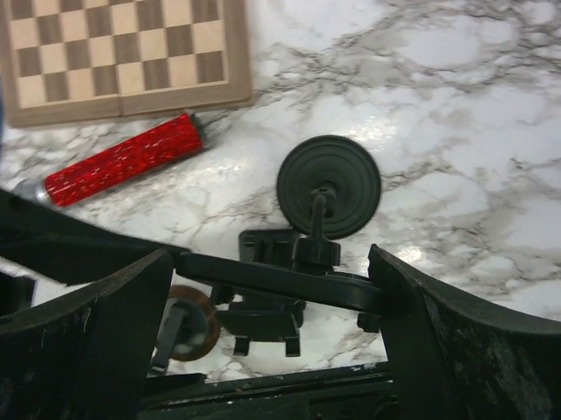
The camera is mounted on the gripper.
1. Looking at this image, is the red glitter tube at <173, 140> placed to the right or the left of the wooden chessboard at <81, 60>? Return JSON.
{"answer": "right"}
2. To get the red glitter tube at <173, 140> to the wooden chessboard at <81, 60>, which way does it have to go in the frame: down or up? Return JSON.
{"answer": "up"}
